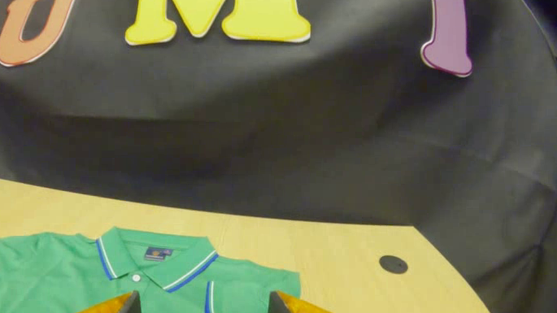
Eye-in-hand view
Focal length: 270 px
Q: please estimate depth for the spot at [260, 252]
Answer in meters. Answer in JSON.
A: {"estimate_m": 0.361}
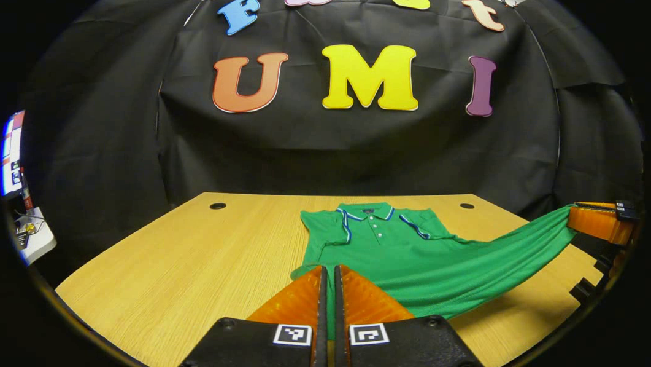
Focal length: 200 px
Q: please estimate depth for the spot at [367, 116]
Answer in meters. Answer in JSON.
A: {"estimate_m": 0.660}
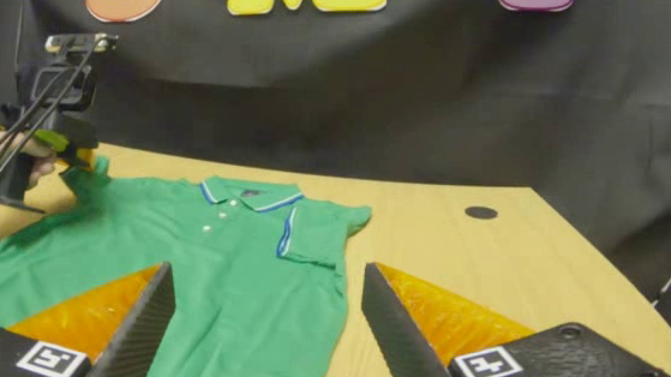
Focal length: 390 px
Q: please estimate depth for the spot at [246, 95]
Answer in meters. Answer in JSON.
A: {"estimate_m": 0.746}
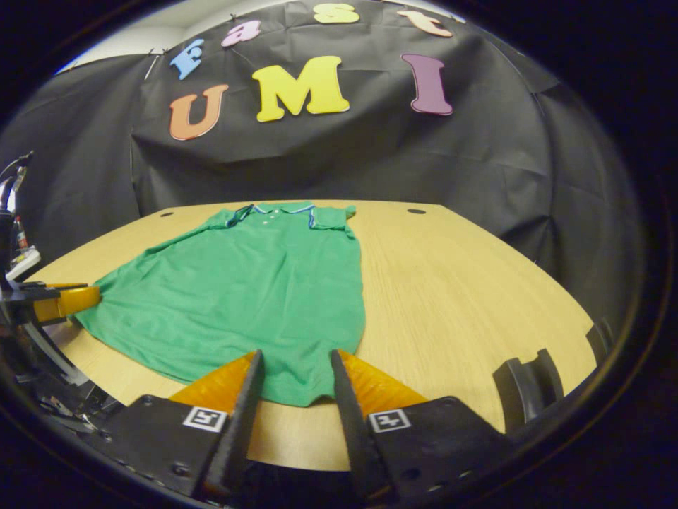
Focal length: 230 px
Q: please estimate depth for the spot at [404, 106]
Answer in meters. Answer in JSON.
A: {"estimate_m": 0.558}
